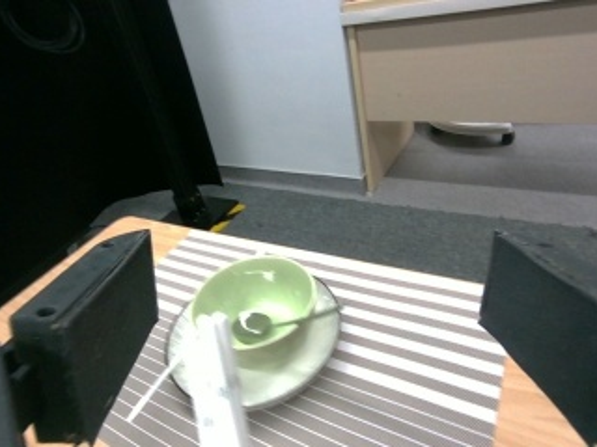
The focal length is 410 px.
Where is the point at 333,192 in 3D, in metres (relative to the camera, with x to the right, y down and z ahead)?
(0.146, -0.133, 1.752)

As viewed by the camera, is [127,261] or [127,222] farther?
[127,222]

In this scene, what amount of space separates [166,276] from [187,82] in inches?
41.78

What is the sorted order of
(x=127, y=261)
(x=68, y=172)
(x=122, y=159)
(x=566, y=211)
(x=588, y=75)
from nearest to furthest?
(x=127, y=261) < (x=588, y=75) < (x=566, y=211) < (x=68, y=172) < (x=122, y=159)

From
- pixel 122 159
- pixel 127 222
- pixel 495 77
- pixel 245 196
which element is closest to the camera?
pixel 127 222

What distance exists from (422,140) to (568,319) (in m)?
2.017

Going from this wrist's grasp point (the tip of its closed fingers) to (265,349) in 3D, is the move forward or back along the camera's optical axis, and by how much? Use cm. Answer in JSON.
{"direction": "forward", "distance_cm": 22.7}

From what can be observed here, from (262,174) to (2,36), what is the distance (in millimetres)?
1081

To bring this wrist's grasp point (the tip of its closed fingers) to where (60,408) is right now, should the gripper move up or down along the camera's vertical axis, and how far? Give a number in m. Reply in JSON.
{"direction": "down", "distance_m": 0.024}

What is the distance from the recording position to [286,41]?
1.469m

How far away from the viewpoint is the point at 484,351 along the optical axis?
37.2 cm

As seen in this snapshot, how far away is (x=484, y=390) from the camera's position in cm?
34.3

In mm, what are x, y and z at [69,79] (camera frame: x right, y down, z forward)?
(-832, -527, 1437)

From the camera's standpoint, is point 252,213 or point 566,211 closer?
point 566,211

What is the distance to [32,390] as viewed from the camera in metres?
0.061

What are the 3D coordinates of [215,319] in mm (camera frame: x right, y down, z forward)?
(-38, 44, 185)

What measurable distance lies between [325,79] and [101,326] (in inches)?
59.97

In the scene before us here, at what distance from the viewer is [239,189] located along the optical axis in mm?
1940

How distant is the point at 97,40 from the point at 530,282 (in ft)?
5.800

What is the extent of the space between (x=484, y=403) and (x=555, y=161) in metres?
1.574

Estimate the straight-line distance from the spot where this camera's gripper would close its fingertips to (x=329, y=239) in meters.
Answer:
1.385

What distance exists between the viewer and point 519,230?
4.355 ft

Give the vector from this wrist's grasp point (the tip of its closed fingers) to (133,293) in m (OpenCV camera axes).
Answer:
(-0.039, 0.008, -0.030)

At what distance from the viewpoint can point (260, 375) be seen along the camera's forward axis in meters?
0.387

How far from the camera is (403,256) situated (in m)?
1.339

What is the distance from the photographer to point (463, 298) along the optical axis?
0.426 m

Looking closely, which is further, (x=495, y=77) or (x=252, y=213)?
(x=252, y=213)
